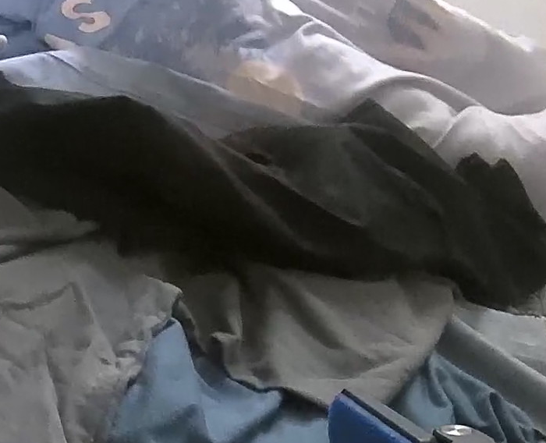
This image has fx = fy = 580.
What distance separates point (33, 137) from the camera?
=> About 289 millimetres from the camera.
Which is closer: point (40, 427), point (132, 189)?
=> Point (40, 427), I think.
point (239, 86) or point (163, 436) nearer to camera
=> Going with point (163, 436).
Does the camera see point (73, 412) from a shorter distance than point (495, 56)? Return a boolean.
=> true
Can you estimate how far point (40, 427) is from point (163, 436)?
=> About 47 millimetres.
Tell me how far it is between point (33, 137) and point (132, 189).
=> The distance is about 62 millimetres.
